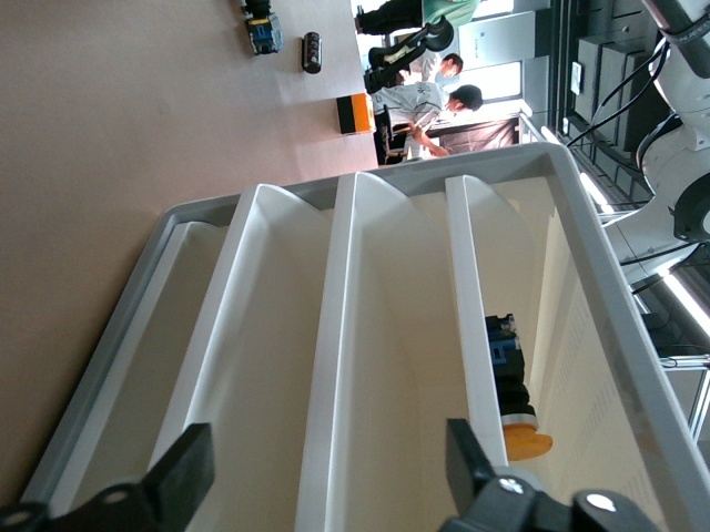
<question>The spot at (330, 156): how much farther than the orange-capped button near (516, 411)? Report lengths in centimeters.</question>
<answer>It's 58.7cm farther away.</answer>
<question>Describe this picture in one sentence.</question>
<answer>A robot gripper's camera looks into a pale divided bin holding a dark part with an orange end, with a brown surface, a white robot arm and people in the background.</answer>
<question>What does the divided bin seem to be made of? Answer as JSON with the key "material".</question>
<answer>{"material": "plastic"}</answer>
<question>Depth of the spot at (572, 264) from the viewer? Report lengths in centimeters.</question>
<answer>About 23.6cm from the camera.</answer>
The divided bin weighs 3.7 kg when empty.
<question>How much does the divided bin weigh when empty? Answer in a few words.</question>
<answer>3.7 kg</answer>
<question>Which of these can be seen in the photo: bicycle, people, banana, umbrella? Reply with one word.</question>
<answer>People</answer>
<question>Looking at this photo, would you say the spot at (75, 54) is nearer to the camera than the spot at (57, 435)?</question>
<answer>Nope</answer>
